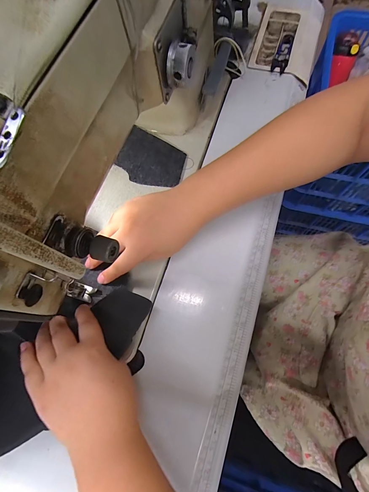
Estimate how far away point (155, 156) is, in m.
0.365
